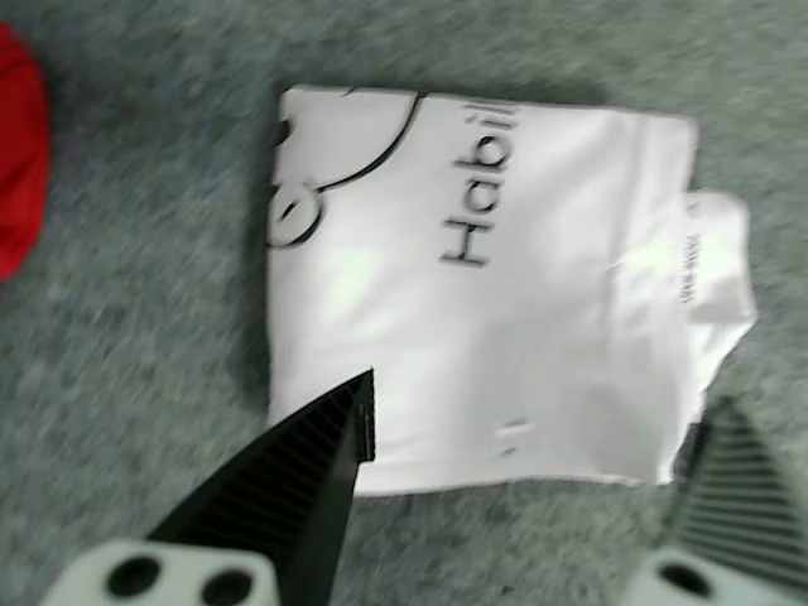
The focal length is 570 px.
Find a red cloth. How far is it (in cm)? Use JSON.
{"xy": [19, 150], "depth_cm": 20.9}
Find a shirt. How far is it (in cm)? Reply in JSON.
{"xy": [505, 278], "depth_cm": 20.5}
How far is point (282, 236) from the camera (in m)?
0.20
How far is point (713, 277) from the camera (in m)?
0.21
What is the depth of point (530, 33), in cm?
23.1
